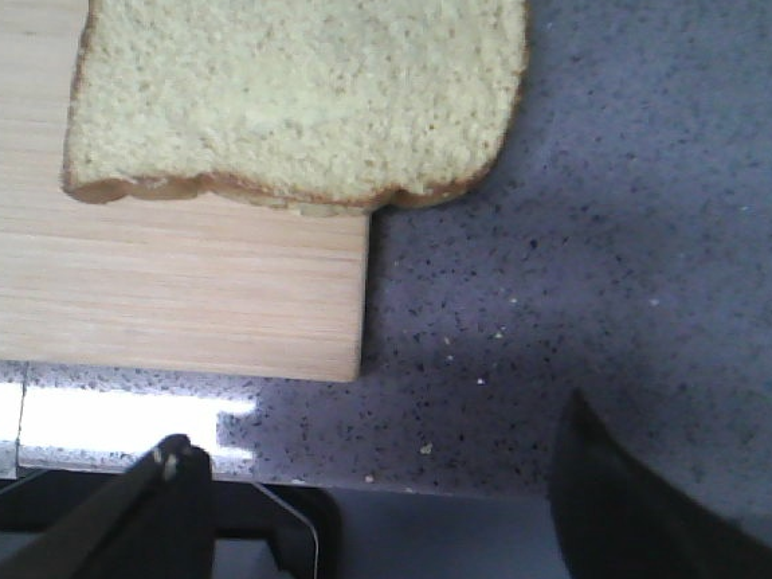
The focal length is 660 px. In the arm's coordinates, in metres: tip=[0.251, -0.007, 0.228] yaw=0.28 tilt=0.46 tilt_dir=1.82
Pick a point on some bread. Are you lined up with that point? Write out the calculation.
Bread: at (310, 100)
Where the gripper would land: (373, 421)
Error right in the picture ≈ -0.018 m
Error up in the picture ≈ 0.103 m
Picture right, in the arm's axes = (cos(yaw), sin(yaw)) = (cos(0.28), sin(0.28)) = (0.961, 0.276)
Picture up, in the arm's axes = (-sin(yaw), cos(yaw)) = (-0.276, 0.961)
Move = error right × picture right + error up × picture up = -0.018 × (0.961, 0.276) + 0.103 × (-0.276, 0.961) = (-0.046, 0.094) m
New position = tip + move = (0.251, -0.007) + (-0.046, 0.094) = (0.205, 0.087) m
Distance to move = √((-0.046)² + 0.094²) = 0.105 m
Lined up (within 0.02 m)? 0.105 ≥ 0.02, so no
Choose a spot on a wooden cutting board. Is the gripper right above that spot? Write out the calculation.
Wooden cutting board: at (210, 284)
Where the gripper would land: (373, 421)
Error right in the picture ≈ -0.054 m
Error up in the picture ≈ 0.048 m
Picture right, in the arm's axes = (cos(yaw), sin(yaw)) = (cos(0.28), sin(0.28)) = (0.961, 0.276)
Picture up, in the arm's axes = (-sin(yaw), cos(yaw)) = (-0.276, 0.961)
Move = error right × picture right + error up × picture up = -0.054 × (0.961, 0.276) + 0.048 × (-0.276, 0.961) = (-0.065, 0.031) m
New position = tip + move = (0.251, -0.007) + (-0.065, 0.031) = (0.186, 0.024) m
Distance to move = √((-0.065)² + 0.031²) = 0.072 m
Lined up (within 0.02 m)? 0.072 ≥ 0.02, so no
